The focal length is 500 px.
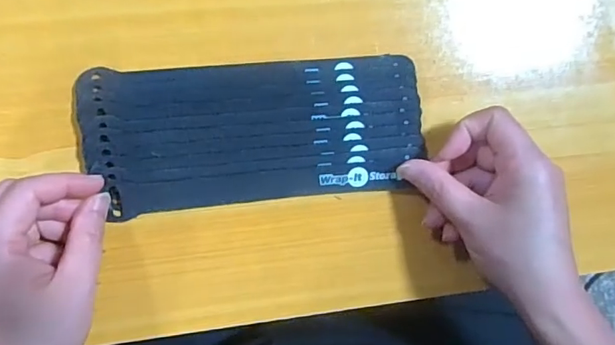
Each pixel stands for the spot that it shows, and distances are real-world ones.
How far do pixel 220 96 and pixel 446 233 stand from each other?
16.0 centimetres

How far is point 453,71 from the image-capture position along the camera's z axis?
32.3 cm

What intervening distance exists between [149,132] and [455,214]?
0.185m

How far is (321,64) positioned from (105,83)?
12.9 centimetres

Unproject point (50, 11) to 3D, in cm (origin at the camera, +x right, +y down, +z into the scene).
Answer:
(-15.3, -9.6, 29.8)

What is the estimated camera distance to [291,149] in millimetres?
308

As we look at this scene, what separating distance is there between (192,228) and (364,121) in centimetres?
12.5

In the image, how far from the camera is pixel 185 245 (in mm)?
310

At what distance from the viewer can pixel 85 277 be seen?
0.266 meters

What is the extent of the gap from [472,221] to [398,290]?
0.244 ft

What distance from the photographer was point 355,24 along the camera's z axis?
314mm

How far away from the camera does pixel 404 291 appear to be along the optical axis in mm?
327

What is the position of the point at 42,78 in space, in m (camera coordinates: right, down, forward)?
(-0.156, -0.055, 0.294)

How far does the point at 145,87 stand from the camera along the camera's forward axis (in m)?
0.300

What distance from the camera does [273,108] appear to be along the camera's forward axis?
0.307 meters

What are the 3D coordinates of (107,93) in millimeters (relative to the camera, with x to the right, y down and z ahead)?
(-116, -46, 292)

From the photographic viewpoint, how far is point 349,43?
0.312 meters

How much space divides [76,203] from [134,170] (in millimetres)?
36
